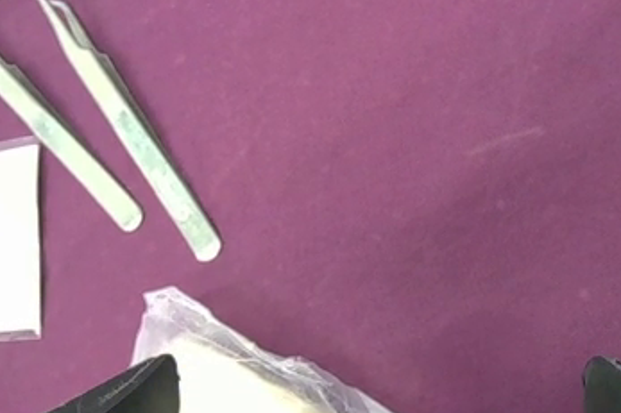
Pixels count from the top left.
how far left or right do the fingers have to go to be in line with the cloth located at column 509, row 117 right: 1.3 in
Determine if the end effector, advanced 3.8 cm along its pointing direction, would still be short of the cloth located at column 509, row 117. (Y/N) Y
